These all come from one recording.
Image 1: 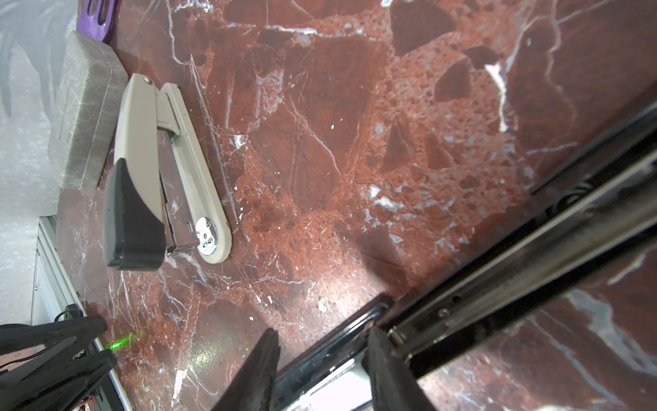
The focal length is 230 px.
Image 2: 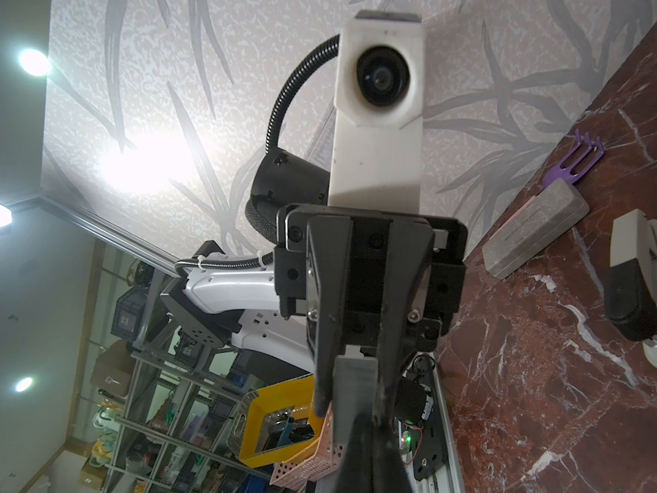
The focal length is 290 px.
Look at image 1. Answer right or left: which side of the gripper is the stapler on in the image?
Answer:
left
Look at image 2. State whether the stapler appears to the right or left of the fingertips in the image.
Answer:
right
